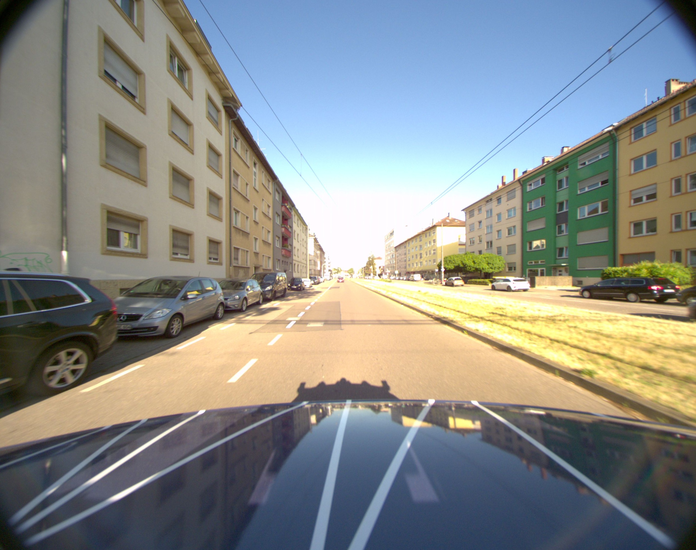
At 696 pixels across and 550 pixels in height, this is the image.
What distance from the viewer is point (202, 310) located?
25.3ft

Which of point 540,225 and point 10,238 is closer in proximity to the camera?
point 10,238

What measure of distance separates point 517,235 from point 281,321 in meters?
39.8

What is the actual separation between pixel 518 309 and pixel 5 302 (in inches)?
505

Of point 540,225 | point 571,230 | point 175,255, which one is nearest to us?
point 175,255

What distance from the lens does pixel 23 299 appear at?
129 inches

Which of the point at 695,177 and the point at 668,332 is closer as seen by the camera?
the point at 668,332

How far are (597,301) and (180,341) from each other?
21921 millimetres

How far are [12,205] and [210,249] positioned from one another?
32.3 feet

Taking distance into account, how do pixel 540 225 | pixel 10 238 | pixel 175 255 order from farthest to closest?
pixel 540 225 > pixel 175 255 > pixel 10 238

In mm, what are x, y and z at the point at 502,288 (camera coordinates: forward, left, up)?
(26106, -16332, -1118)

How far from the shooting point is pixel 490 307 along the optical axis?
10.4m

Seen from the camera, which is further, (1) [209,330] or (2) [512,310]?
(2) [512,310]

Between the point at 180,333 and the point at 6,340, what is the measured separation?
13.5ft

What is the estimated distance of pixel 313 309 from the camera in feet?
39.3

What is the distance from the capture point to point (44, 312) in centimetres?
339

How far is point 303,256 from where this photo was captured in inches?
2196

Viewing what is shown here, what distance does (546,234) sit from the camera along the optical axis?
104 ft

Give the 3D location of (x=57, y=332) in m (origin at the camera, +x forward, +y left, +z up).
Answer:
(3.40, 4.06, -0.76)

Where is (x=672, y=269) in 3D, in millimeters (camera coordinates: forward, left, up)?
(17160, -22690, 583)

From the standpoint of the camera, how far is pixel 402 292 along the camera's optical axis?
18544 mm

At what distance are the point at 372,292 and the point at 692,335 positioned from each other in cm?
1744

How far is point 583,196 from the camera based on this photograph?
26.7m
